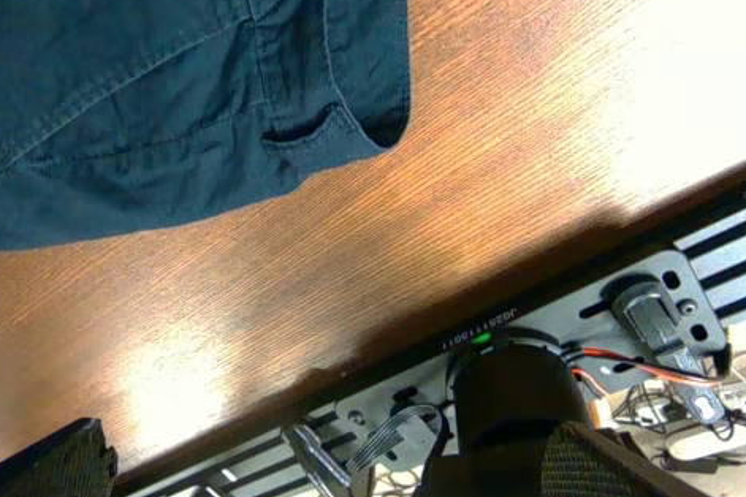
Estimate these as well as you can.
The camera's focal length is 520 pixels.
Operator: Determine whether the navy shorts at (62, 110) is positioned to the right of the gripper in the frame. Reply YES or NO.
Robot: NO
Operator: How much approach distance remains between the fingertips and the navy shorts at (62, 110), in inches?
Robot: 8.0
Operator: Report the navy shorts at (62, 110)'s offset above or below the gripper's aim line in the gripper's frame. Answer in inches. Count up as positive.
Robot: 1.2
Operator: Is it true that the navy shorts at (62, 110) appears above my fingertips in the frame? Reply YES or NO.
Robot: YES
